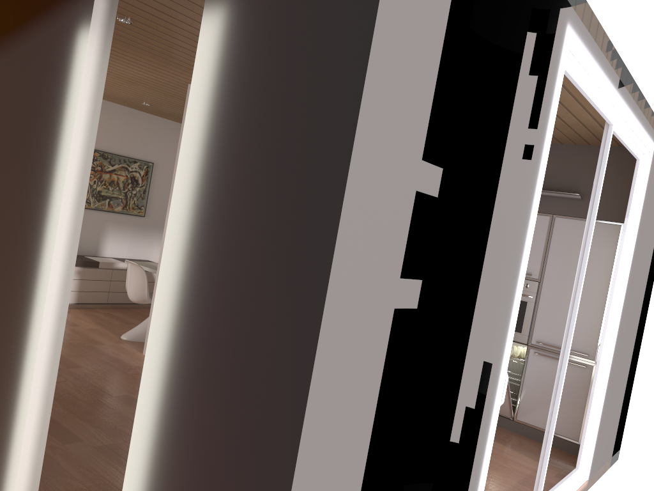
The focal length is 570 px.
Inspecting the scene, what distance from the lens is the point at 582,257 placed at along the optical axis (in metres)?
3.46

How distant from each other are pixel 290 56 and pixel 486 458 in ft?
6.36

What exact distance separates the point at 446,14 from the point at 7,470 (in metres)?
2.47

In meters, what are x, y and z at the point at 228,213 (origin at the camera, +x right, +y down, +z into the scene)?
(-0.29, -0.10, 1.68)

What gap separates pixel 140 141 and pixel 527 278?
5.59m

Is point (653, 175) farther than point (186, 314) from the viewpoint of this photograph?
Yes

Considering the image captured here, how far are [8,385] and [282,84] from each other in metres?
1.86

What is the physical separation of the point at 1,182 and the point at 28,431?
3.79 feet

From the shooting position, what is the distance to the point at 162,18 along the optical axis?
3.64m

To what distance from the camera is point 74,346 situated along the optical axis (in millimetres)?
5468

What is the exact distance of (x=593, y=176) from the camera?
16.5 ft

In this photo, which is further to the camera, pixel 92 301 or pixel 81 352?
pixel 92 301

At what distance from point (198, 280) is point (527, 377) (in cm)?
429

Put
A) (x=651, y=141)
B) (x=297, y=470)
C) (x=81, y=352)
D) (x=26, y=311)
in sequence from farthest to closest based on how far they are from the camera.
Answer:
(x=81, y=352), (x=651, y=141), (x=26, y=311), (x=297, y=470)

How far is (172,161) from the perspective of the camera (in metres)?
8.51

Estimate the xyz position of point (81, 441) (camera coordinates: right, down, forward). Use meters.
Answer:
(-1.52, 1.21, 3.51)

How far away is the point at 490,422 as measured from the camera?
2497mm

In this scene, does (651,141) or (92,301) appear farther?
(92,301)

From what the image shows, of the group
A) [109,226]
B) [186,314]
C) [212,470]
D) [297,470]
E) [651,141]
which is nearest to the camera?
[297,470]

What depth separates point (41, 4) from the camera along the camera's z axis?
8.44 ft

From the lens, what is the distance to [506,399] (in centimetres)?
516

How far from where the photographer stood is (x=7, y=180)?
2.64 meters

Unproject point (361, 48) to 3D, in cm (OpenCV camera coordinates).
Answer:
(9, -50, 143)
